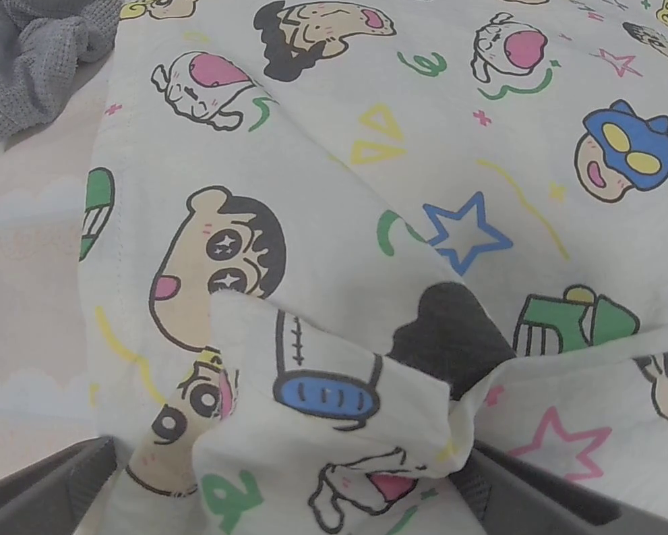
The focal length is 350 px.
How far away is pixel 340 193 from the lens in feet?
0.319

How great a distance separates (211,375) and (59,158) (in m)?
0.123

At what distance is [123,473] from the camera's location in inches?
2.77

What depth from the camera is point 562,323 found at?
9.5 cm

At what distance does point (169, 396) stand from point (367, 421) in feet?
0.168

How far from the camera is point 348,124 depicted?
11.5 cm

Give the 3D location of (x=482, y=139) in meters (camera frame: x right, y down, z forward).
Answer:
(0.052, -0.044, 0.115)

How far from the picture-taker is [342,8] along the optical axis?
134 mm

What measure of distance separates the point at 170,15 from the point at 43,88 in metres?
0.073

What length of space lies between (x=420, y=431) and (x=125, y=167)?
124 millimetres

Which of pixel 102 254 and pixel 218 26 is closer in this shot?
pixel 102 254

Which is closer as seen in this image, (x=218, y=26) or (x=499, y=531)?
(x=499, y=531)

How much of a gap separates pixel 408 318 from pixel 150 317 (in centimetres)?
6.9

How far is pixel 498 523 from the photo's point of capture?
0.067m

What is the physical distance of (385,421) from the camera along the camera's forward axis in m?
0.068

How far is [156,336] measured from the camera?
8.7 cm

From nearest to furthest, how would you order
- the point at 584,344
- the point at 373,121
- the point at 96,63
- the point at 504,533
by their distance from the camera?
the point at 504,533 → the point at 584,344 → the point at 373,121 → the point at 96,63

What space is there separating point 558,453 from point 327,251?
8.0 centimetres

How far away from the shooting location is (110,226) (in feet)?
0.326

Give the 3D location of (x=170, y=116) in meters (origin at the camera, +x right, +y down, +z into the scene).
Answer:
(-0.060, -0.058, 0.116)

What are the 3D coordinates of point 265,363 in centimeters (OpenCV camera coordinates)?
(-1.3, 2.0, 6.8)

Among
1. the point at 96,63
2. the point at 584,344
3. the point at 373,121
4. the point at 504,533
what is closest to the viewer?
the point at 504,533
